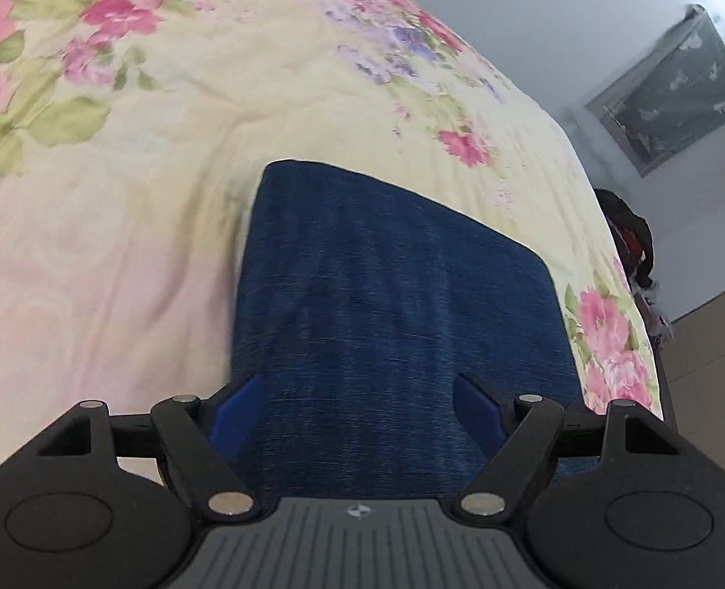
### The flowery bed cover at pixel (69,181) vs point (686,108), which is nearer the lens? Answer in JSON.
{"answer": "flowery bed cover at pixel (69,181)"}

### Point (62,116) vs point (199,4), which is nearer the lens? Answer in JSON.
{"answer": "point (62,116)"}

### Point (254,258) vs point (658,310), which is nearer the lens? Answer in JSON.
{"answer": "point (254,258)"}

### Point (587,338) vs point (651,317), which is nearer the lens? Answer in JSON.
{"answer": "point (587,338)"}

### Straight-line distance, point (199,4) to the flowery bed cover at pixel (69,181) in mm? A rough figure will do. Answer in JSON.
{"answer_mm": 263}

